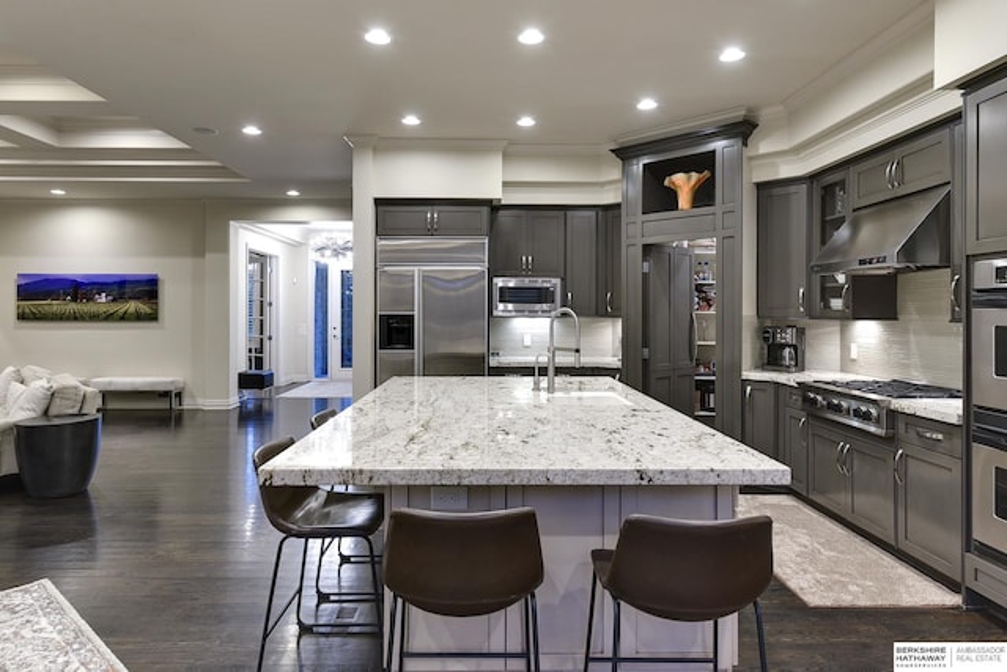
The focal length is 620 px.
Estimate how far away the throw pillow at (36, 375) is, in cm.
528.3
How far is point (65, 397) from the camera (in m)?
4.883
